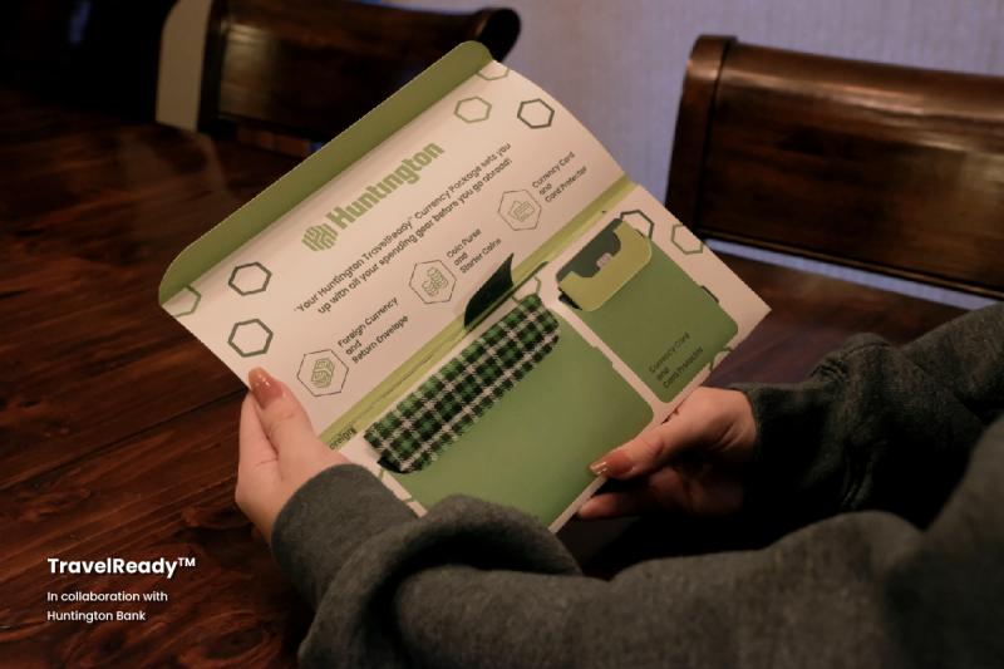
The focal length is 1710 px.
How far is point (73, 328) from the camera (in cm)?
133.1
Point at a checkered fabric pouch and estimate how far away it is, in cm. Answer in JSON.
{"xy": [463, 388], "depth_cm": 100.3}
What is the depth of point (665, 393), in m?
1.06
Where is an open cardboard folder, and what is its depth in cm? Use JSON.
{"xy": [466, 294], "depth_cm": 102.7}
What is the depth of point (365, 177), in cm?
103.2
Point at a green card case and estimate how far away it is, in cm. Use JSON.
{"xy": [646, 309], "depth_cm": 107.9}
